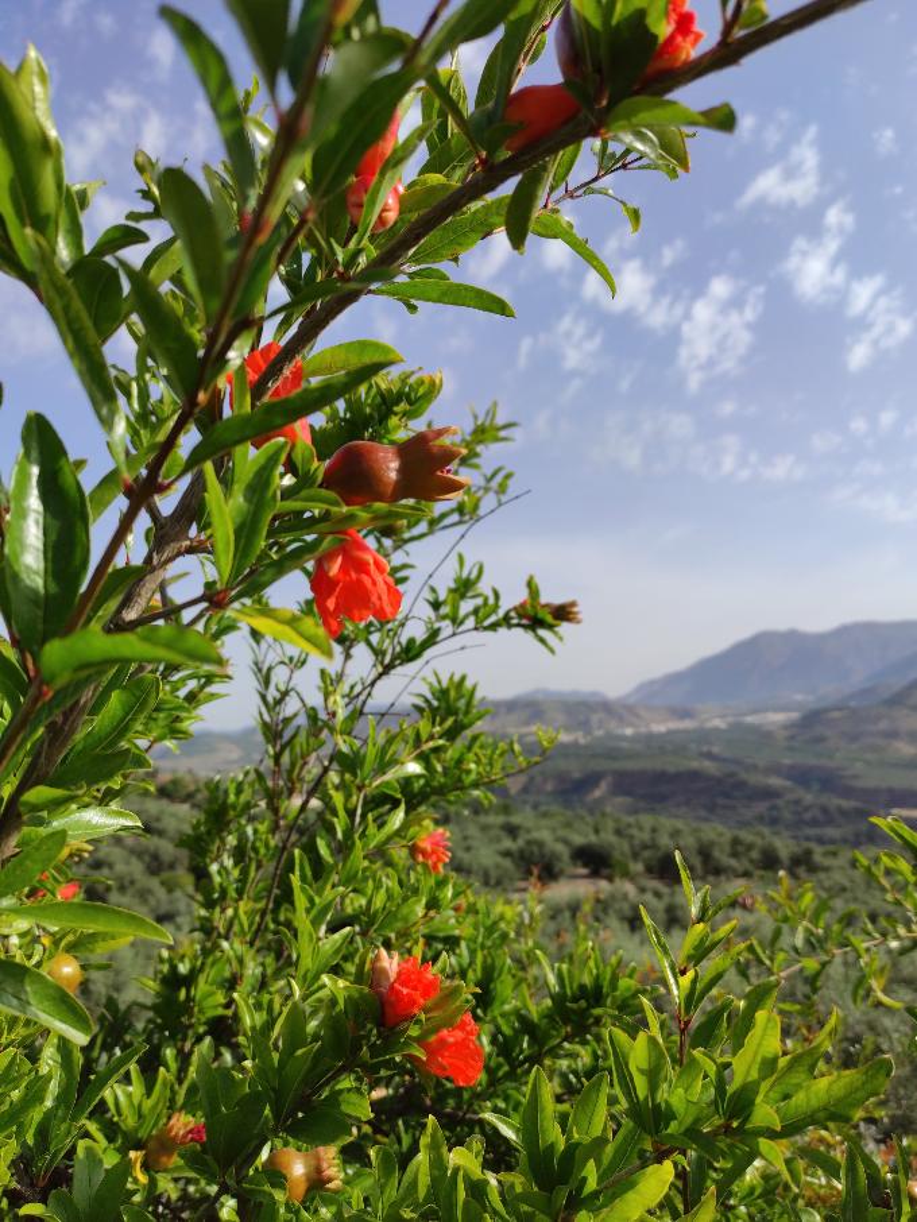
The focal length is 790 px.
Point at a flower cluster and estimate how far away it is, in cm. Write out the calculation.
Location: (411, 1002)
Edge pixels: (376, 954), (476, 1081)
Size in pixels = sqrt((476 - 376)^2 + (1081 - 954)^2) = 162 px
True size: about 6.9 cm
Depth = focal length * true size / size in pixels = 790 * 6.9 / 162 = 33.6 cm
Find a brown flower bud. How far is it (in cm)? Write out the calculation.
Location: (397, 470)
Edge pixels: (324, 476), (464, 452)
Size in pixels = sqrt((464 - 324)^2 + (476 - 452)^2) = 142 px
True size: about 4.5 cm
Depth = focal length * true size / size in pixels = 790 * 4.5 / 142 = 25.0 cm
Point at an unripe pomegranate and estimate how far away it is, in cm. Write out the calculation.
Location: (538, 113)
Edge pixels: (506, 142), (571, 93)
Size in pixels = sqrt((571 - 506)^2 + (142 - 93)^2) = 81 px
True size: about 2.2 cm
Depth = focal length * true size / size in pixels = 790 * 2.2 / 81 = 21.5 cm
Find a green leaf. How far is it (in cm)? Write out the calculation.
Location: (81, 344)
Edge pixels: (30, 231), (122, 463)
Size in pixels = sqrt((122 - 30)^2 + (463 - 231)^2) = 250 px
True size: about 5.7 cm
Depth = focal length * true size / size in pixels = 790 * 5.7 / 250 = 18.0 cm
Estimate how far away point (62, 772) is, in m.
0.212
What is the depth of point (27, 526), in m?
0.188
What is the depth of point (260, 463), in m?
0.213
